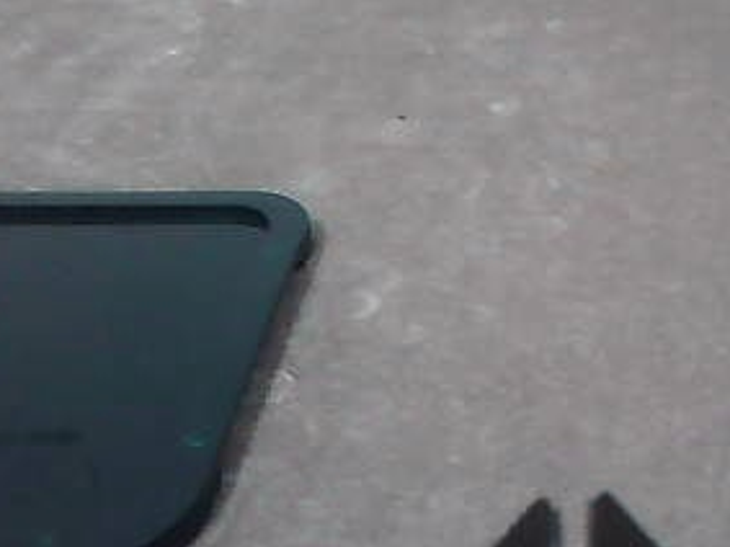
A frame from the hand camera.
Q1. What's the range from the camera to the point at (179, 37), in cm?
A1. roughly 53.9 cm

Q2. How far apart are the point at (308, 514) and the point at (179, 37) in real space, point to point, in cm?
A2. roughly 30.8 cm

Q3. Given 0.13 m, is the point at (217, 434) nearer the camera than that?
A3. no

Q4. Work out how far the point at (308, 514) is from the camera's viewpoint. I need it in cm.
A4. roughly 28.7 cm

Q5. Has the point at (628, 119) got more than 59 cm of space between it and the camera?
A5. no

